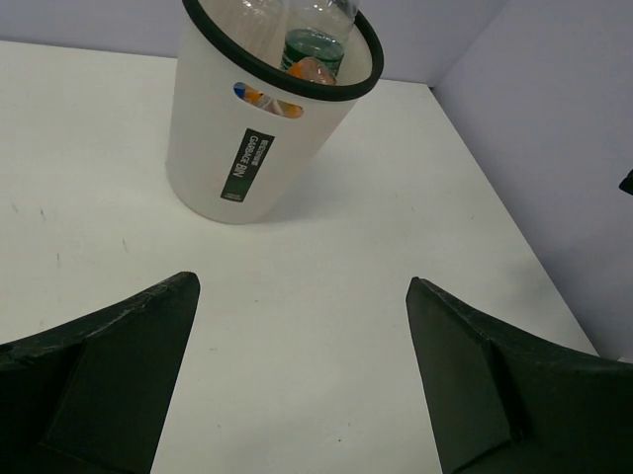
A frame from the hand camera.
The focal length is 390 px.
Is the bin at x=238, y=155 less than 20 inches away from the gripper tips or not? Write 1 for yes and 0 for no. 1
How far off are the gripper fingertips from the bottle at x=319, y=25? My estimate: 37.8 centimetres.
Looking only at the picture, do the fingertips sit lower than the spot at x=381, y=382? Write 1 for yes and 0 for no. 0.
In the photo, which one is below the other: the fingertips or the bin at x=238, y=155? The fingertips appear below the bin at x=238, y=155 in the photo.
